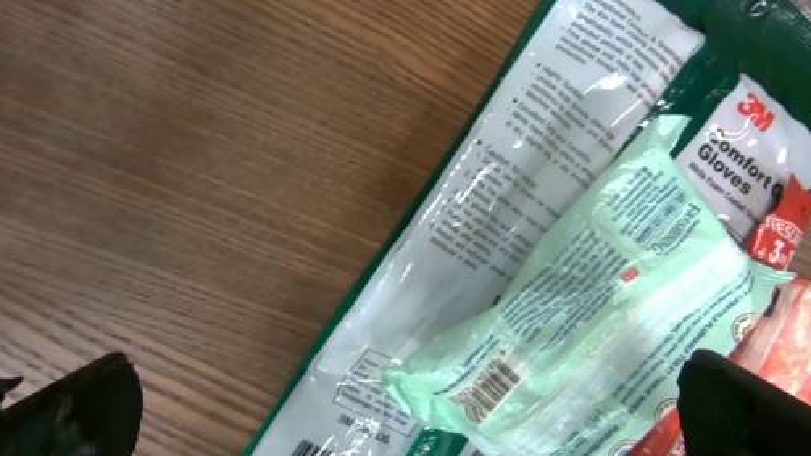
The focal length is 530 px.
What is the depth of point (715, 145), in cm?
19.2
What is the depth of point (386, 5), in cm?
18.5
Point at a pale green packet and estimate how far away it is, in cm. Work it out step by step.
Location: (545, 379)
Edge pixels: (473, 442), (714, 215)
Apparent span = √((714 - 473)² + (442 - 215)²) = 331 px
Physical span ≈ 10.5 cm
Distance from the camera = focal length · physical span / apparent span = 530 · 10.5 / 331 = 16.8 cm
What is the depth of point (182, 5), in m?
0.175
